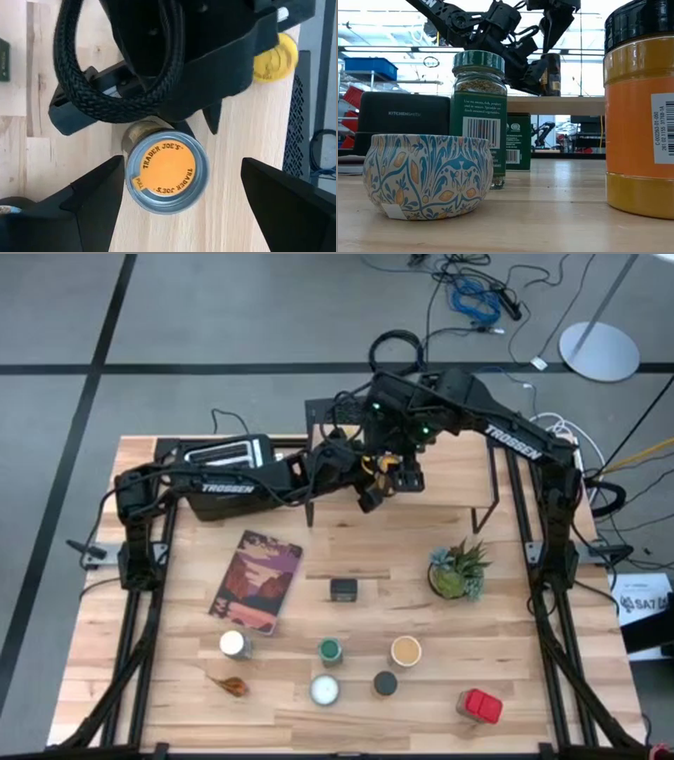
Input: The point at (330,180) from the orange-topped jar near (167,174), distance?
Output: 165.8 cm
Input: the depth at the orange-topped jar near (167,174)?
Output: 12.7 cm
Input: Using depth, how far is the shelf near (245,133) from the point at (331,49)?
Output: 145.3 cm
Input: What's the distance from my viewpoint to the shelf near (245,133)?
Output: 25.1 cm
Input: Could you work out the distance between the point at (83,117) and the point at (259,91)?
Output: 19.2 cm
